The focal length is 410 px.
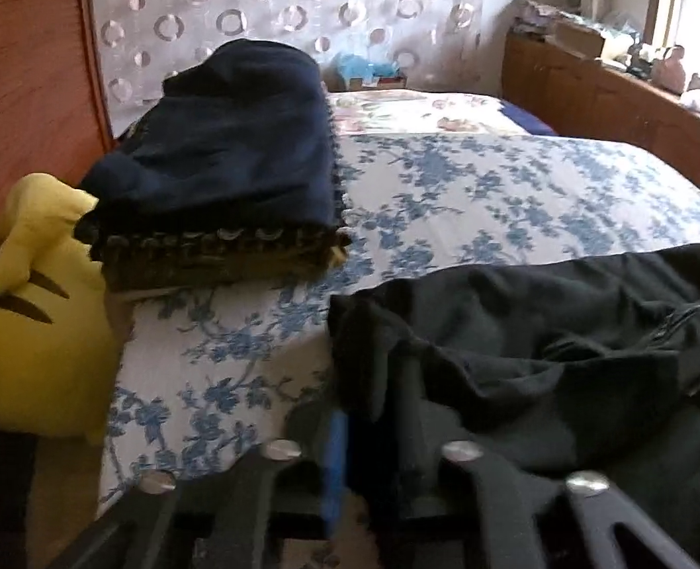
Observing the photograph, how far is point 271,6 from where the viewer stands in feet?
5.271

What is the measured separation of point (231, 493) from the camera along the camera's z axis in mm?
67

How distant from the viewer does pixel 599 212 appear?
32.9cm

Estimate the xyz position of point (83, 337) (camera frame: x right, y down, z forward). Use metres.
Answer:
(-0.268, 0.054, 0.346)

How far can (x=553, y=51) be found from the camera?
1.610m

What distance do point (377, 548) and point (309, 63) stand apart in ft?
1.252

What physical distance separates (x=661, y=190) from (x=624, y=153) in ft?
0.356

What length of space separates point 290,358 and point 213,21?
1994 mm

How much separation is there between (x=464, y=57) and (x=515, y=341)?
222.4 centimetres

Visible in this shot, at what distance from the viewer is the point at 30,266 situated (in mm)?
361

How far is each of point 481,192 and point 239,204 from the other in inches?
8.70

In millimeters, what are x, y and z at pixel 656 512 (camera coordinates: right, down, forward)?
(144, 111, 131)

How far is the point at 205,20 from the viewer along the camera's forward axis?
1569 mm

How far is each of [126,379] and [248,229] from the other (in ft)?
0.346

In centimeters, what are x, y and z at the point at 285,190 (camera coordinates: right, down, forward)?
(-3.6, -5.2, 22.1)

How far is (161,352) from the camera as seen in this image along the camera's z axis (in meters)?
0.204

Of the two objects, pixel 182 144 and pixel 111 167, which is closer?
pixel 111 167

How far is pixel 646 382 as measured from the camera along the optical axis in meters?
0.152

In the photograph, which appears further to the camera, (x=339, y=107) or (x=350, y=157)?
(x=339, y=107)

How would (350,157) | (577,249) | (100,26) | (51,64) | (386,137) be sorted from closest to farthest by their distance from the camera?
(577,249) < (350,157) < (386,137) < (51,64) < (100,26)

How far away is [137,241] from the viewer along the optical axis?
0.210 m

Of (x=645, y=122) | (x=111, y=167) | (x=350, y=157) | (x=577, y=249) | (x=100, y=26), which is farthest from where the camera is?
(x=100, y=26)
